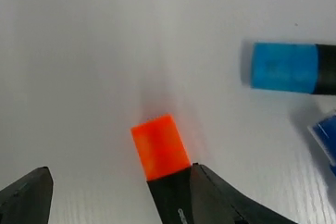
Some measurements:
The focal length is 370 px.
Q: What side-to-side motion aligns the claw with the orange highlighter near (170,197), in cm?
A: Right by 2.6 cm.
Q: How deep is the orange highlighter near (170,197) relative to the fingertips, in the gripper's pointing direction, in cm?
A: 1.9 cm.
